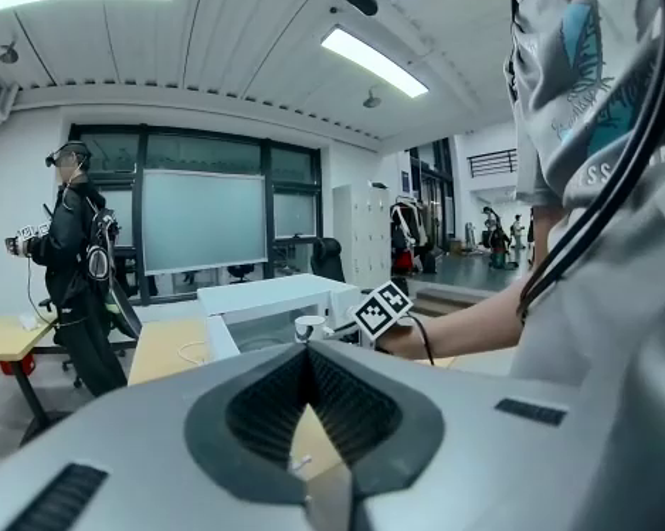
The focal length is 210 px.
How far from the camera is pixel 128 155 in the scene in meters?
1.670

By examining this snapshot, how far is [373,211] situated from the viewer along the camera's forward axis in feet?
10.673

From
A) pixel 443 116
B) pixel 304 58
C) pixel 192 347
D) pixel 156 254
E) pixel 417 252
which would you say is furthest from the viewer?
pixel 417 252

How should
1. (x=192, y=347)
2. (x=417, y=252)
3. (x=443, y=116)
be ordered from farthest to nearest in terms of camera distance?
(x=417, y=252) > (x=443, y=116) > (x=192, y=347)

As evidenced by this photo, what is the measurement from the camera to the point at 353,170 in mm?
3493

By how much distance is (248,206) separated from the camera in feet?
9.067

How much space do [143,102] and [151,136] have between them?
525mm

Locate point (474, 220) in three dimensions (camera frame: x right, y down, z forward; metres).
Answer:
(4.435, -1.296, 6.020)

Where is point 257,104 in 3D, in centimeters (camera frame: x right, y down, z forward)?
(-95.3, -211.1, 221.2)

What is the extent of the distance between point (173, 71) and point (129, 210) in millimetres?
1640

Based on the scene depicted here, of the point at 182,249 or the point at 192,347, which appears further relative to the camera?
the point at 182,249

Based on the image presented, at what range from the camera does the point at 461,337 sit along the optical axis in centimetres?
31.2

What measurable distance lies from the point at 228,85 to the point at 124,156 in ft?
5.078

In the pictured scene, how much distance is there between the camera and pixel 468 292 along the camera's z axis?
3.318 m

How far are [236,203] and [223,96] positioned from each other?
1.411m

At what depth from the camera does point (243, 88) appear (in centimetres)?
184.9

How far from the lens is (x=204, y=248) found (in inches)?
96.52

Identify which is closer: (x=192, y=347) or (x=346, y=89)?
(x=192, y=347)

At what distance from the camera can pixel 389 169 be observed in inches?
162.08

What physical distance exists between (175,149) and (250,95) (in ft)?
3.953

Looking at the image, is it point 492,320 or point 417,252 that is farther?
point 417,252

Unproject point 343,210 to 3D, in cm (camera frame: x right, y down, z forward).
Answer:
(17.5, -80.7, 306.6)

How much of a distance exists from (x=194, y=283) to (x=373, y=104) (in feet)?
10.032
